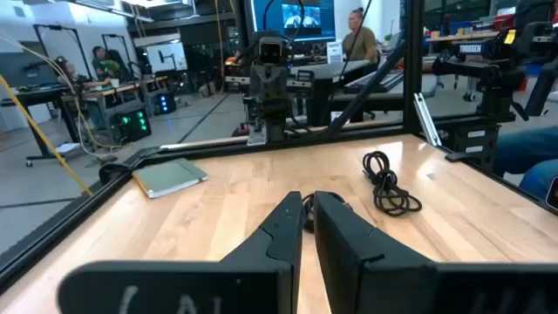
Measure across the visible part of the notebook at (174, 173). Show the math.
Actual size ≈ 12.8 cm
Endpoints: (140, 186), (195, 166)
Size in the image = √((195 - 140)² + (186 - 166)²) = 59 px
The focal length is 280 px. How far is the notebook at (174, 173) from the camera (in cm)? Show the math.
Distance from the camera = focal length × actual size / size in the image = 280 × 12.8 / 59 = 60.7 cm
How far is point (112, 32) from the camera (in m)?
5.095
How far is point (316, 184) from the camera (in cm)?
54.2
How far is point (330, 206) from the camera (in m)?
0.090
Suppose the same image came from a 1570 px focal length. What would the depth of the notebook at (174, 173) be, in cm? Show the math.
Distance from the camera = focal length × actual size / size in the image = 1570 × 12.8 / 59 = 340.6 cm
